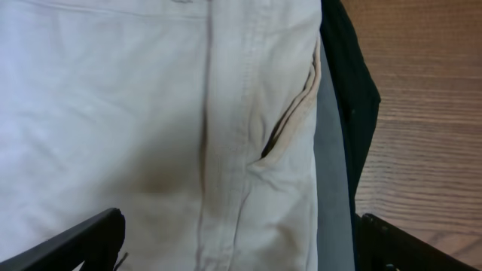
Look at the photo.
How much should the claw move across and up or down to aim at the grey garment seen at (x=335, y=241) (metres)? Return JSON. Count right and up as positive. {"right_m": 0.062, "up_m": -0.060}
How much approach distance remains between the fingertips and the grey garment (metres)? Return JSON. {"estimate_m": 0.043}
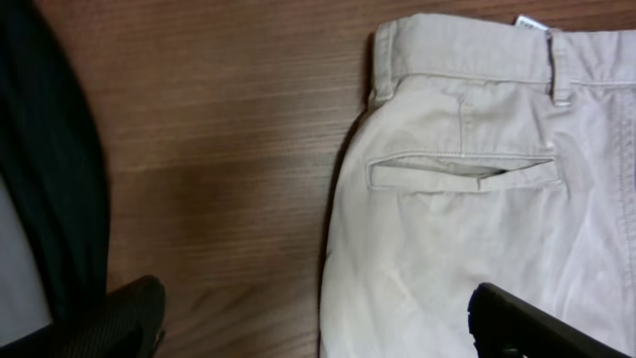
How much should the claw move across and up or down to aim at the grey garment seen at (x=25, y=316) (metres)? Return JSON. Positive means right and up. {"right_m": -0.170, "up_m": -0.080}
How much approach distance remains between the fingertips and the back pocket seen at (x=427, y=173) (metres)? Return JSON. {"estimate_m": 0.147}
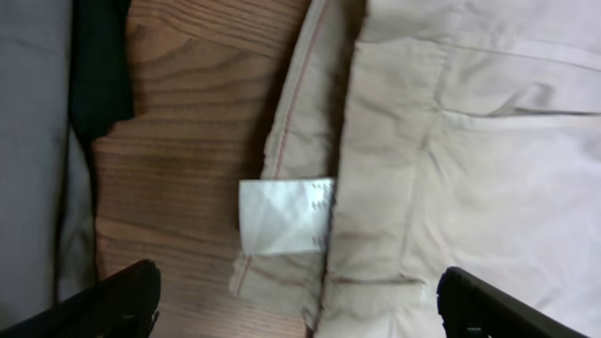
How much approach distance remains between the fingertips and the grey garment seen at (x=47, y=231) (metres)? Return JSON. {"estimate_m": 0.060}
